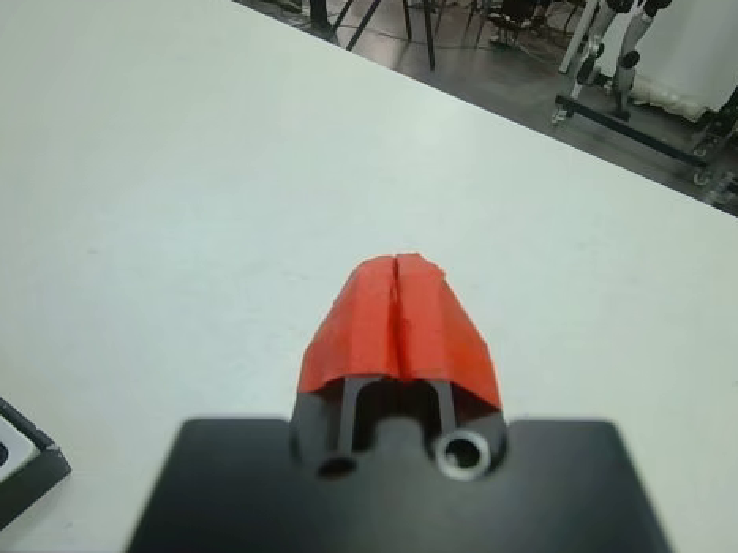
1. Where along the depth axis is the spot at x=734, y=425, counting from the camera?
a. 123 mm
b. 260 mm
b
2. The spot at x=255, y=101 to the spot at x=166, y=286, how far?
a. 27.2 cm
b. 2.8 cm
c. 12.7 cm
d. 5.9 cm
a
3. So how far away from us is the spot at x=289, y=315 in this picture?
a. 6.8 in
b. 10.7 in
b
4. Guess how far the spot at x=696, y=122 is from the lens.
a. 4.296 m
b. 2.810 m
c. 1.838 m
b
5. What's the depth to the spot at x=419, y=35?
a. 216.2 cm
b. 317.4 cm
b
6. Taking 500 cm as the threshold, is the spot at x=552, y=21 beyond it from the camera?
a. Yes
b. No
b
